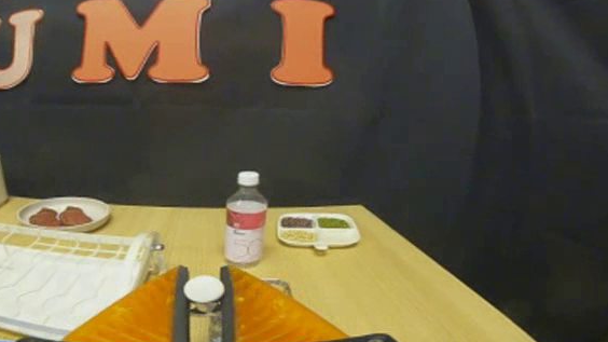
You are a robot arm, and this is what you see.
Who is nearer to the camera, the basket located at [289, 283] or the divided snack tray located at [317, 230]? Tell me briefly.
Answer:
The basket is in front.
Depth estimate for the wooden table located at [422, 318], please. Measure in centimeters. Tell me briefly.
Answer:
Somewhere near 44 centimeters.
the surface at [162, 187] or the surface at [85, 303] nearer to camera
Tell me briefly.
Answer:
The surface at [85, 303], I think.
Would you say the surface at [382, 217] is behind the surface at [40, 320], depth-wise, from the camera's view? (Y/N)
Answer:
Y.
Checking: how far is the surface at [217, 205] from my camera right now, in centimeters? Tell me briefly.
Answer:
Depth: 81 centimeters.
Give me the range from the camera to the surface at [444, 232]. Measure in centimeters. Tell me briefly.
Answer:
That's 96 centimeters.
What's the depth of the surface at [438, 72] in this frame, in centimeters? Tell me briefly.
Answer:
84 centimeters from the camera.
